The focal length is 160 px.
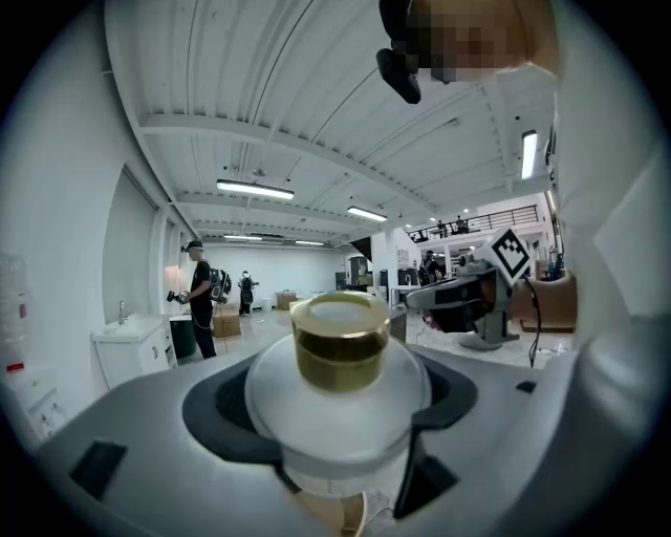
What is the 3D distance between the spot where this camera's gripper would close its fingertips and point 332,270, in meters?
5.906

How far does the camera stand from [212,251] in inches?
176.45

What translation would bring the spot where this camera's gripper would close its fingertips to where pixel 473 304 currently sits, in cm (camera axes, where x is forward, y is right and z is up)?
(7.1, 19.0, 0.3)

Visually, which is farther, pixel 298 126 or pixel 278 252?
pixel 278 252

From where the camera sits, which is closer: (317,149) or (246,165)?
(317,149)

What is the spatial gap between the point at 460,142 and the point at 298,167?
8.105 ft

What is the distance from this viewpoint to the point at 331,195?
130.52 inches

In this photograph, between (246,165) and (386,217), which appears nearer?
(246,165)

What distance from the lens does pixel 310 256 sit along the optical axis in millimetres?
5754

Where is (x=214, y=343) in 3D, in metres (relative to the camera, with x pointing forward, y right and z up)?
(2.612, -2.474, -1.526)

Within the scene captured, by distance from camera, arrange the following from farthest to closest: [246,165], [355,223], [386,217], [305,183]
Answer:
[355,223], [386,217], [305,183], [246,165]

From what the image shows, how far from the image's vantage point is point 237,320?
10.833 feet

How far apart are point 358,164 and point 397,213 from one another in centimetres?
262.1

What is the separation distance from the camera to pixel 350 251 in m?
6.360

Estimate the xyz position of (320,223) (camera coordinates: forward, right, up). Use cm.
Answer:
(499.6, -47.9, 147.0)

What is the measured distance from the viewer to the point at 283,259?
18.045 feet

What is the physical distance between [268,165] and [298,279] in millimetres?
4085

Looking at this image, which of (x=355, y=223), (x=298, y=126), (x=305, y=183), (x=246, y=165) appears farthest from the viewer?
(x=355, y=223)

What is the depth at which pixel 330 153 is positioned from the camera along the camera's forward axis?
189.7 centimetres

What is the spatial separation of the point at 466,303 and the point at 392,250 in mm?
5415

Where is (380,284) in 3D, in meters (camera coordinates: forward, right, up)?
(5.897, 1.716, -0.594)

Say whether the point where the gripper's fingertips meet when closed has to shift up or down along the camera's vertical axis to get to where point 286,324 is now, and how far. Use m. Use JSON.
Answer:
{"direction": "down", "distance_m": 1.497}

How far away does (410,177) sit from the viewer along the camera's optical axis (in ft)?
8.560

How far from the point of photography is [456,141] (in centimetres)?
151.8

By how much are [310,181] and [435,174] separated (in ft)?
7.721

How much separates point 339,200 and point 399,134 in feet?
6.976

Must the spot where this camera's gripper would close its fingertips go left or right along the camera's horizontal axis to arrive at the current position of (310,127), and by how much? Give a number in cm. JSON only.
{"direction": "left", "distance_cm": 29.7}
